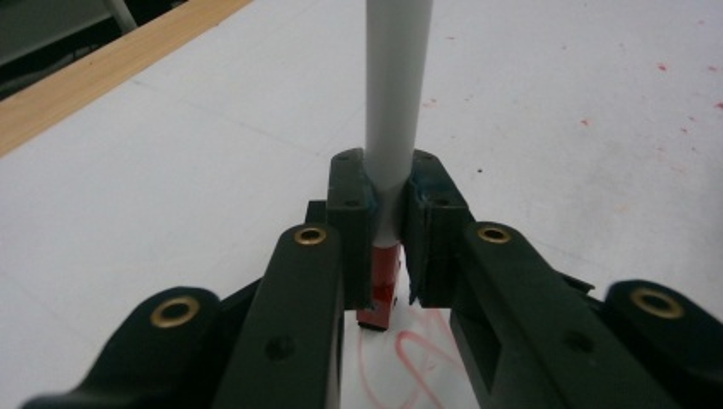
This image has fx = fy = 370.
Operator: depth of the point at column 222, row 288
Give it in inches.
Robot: 5.7 inches.
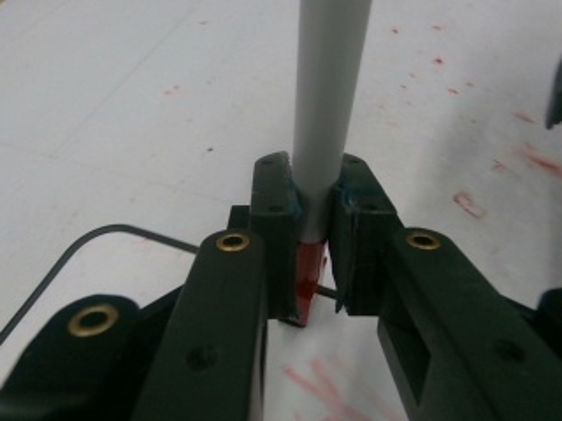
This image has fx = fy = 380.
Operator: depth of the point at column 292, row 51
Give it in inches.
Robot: 9.2 inches.
